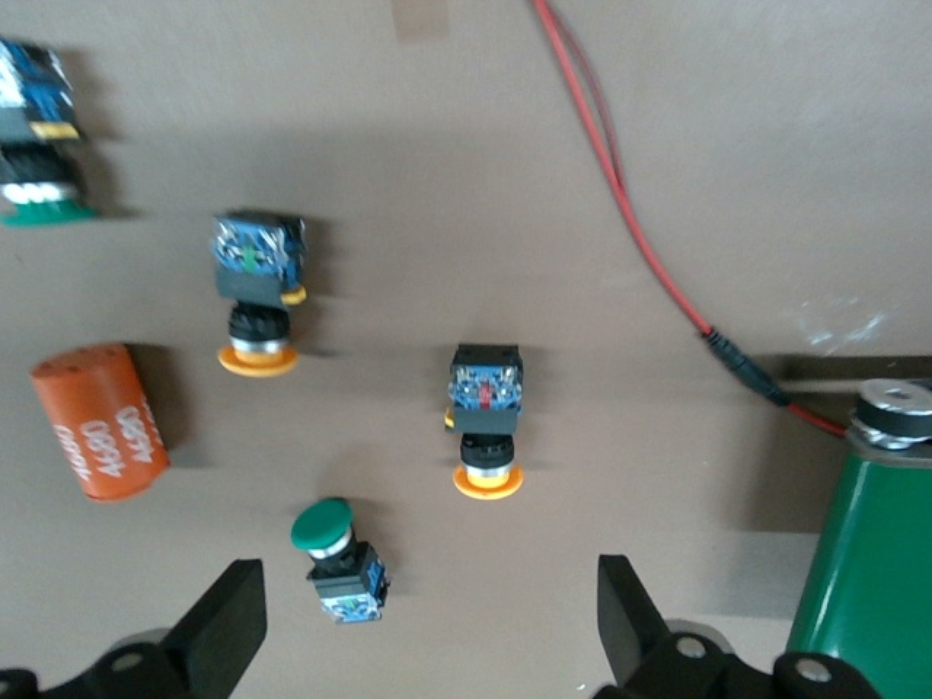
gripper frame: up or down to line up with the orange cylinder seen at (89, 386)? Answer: Up
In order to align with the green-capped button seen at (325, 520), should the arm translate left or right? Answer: Left
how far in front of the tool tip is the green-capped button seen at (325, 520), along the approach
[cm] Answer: About 17.0 centimetres
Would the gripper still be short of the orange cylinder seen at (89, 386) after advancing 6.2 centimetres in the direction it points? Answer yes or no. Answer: Yes
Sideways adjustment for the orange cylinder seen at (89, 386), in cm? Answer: 19.0 centimetres left
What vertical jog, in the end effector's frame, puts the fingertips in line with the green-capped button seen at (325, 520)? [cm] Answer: 5.2 centimetres down
